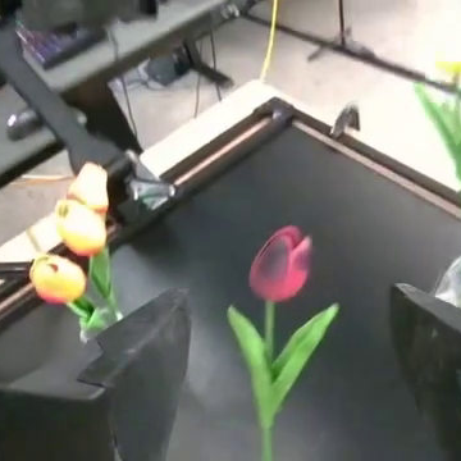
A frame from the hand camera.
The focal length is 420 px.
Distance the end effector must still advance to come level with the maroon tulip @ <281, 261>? 12.6 cm
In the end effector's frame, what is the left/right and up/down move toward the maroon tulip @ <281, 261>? right: 0.2 cm, then down: 4.6 cm
